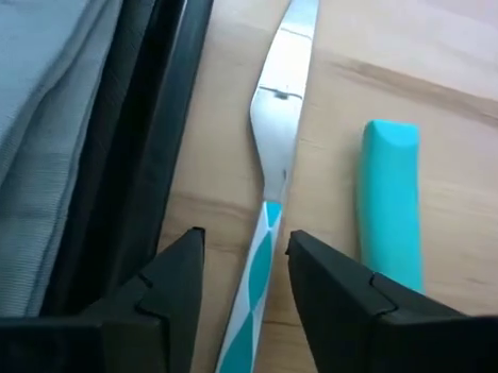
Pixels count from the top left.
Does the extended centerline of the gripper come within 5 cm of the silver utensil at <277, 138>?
yes
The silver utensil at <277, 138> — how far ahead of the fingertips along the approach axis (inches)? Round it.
Approx. 1 in.
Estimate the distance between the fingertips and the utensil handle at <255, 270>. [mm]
About 6 mm straight-line.
